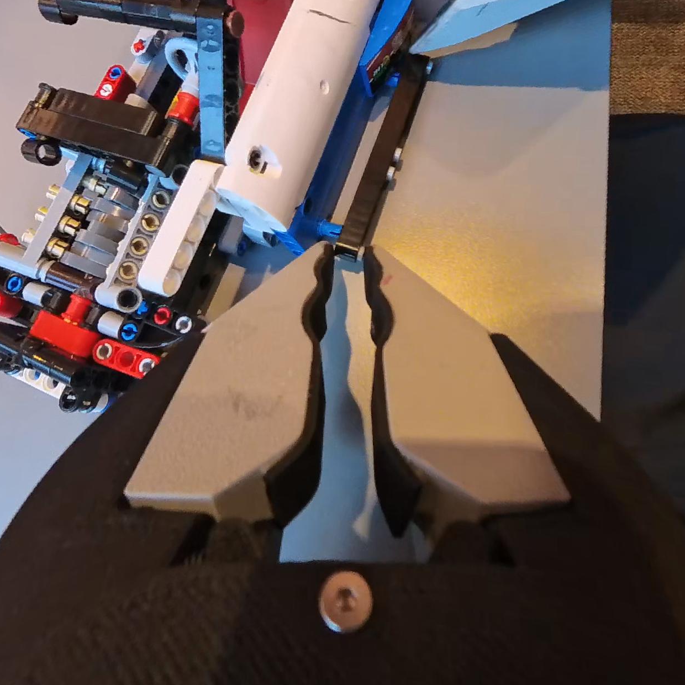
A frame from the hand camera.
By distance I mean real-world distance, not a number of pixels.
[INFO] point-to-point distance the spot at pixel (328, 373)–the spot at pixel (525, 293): 7.1 cm.
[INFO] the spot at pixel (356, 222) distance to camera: 14.8 cm.
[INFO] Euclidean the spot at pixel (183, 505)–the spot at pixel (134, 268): 8.8 cm.
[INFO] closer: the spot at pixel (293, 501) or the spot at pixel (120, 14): The spot at pixel (293, 501).
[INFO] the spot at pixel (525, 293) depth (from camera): 14.5 cm.
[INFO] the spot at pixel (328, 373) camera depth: 15.3 cm.
